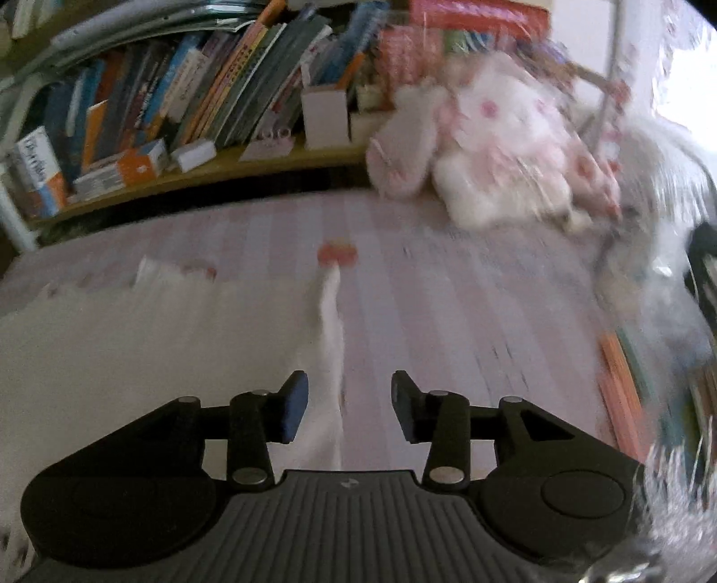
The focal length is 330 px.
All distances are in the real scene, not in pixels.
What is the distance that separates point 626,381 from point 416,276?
7.85 inches

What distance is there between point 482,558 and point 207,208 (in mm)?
419

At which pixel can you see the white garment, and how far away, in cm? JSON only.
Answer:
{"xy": [134, 340], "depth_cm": 25.2}

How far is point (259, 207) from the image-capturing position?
36.4 centimetres

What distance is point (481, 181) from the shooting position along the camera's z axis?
278 millimetres

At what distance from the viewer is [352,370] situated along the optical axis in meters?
0.226

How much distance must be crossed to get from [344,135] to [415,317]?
9.43 inches

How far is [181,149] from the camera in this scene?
36.8cm

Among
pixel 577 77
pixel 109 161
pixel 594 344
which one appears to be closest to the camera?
pixel 594 344

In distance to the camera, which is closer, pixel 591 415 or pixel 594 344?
pixel 591 415

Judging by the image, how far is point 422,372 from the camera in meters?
0.221

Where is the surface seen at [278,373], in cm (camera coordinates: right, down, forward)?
(-4.7, 5.1, 22.7)

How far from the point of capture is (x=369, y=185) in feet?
1.245

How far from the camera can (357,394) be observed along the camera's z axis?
0.214 metres

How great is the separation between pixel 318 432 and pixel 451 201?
23.8 cm

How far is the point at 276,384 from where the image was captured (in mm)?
222

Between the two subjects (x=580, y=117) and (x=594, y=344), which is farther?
(x=580, y=117)

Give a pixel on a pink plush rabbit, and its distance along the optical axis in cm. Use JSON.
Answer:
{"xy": [493, 148], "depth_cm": 26.5}

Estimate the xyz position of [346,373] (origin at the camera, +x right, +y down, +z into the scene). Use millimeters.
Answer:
(0, 50, 225)
